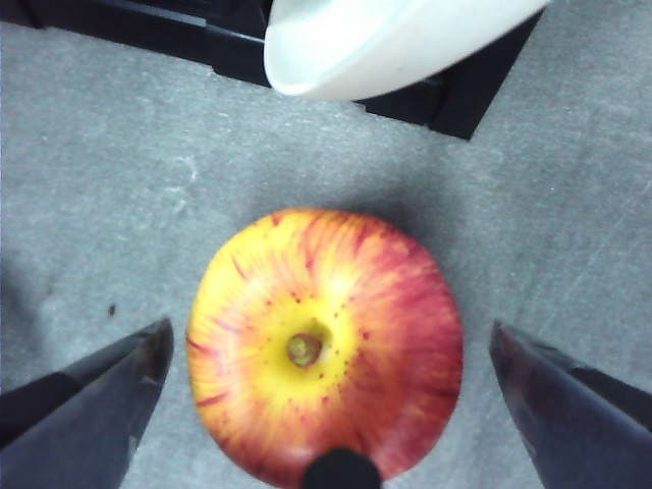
- What is the depth value of the surface at 488,92?
- 151 mm.
- What's the camera's distance to the surface at 101,401?
- 96 mm.
- At what distance from the camera does the surface at 564,420 appear?
- 100 mm.
- What's the as-the-crow-flies distance from the surface at 155,435 to the surface at 309,20?
- 144 mm.
- whether the surface at 155,435 is farther from the viewer than the surface at 364,329
- Yes.
- Depth of the surface at 108,435 from the viewer?
- 99 mm.
